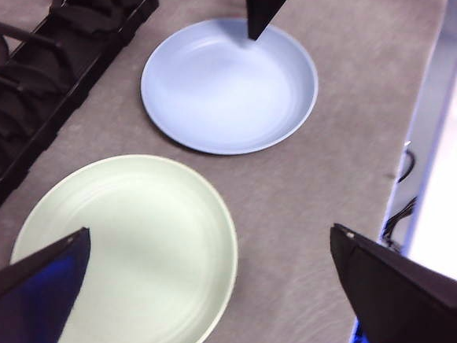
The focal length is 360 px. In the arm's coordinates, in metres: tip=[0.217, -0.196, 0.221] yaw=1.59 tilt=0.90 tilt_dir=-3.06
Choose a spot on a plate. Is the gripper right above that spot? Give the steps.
Plate: pixel (226, 94)
Where the gripper would land: (231, 320)
Gap right in the image ≈ 0.004 m
Gap up in the image ≈ 0.249 m
Image right, in the arm's axes = (cos(yaw), sin(yaw)) = (cos(1.59), sin(1.59)) = (-0.019, 1.000)
Image up, in the arm's axes = (-sin(yaw), cos(yaw)) = (-1.000, -0.019)
Move = gap right × image right + gap up × image up = 0.004 × (-0.019, 1.000) + 0.249 × (-1.000, -0.019) = (-0.249, -0.001) m
Goal = tip + move = (0.217, -0.196) + (-0.249, -0.001) = (-0.032, -0.197) m
Distance to move = √((-0.249)² + (-0.001)²) = 0.249 m
Lined up (within 0.02 m)? 0.249 ≥ 0.02, so no
